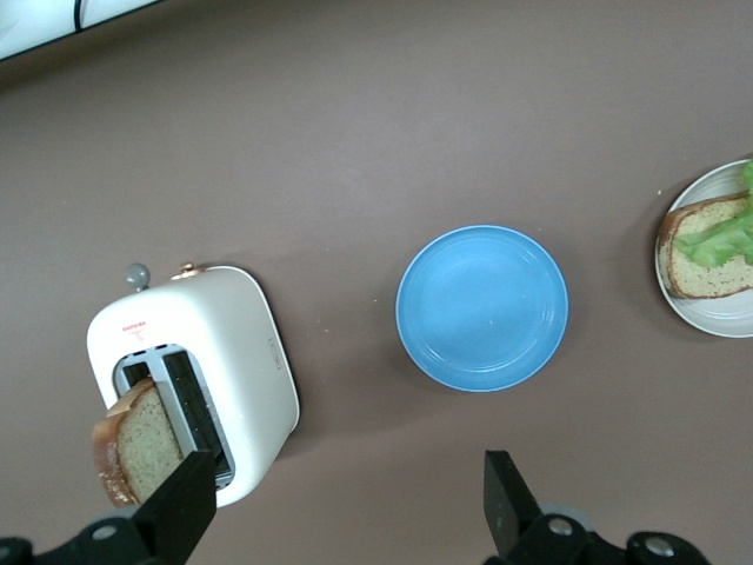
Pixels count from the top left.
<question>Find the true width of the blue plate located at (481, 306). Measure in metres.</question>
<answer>Probably around 0.199 metres.</answer>
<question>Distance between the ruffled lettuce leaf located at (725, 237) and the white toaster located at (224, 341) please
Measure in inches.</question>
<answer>The distance is about 20.8 inches.</answer>
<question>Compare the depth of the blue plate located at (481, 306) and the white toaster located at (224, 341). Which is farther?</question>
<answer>Farther: the blue plate</answer>
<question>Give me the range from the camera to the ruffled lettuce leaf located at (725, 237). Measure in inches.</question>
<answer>About 19.0 inches.</answer>
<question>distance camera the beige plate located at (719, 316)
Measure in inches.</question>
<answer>Somewhere near 20.8 inches.</answer>
